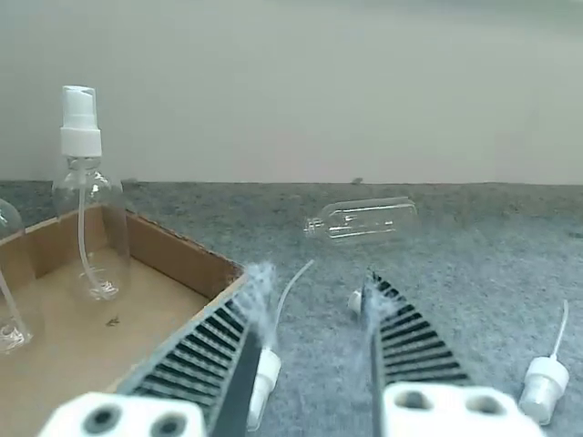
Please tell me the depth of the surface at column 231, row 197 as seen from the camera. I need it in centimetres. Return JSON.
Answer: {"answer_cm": 46.6}
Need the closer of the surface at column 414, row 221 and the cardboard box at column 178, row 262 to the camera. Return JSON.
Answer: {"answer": "cardboard box at column 178, row 262"}
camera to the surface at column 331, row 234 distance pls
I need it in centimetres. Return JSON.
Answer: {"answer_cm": 41.5}
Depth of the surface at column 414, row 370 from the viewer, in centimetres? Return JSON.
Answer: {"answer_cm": 8.9}
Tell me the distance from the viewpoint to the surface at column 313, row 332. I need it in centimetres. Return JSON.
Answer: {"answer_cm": 29.2}
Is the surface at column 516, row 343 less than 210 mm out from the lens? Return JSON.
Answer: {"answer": false}
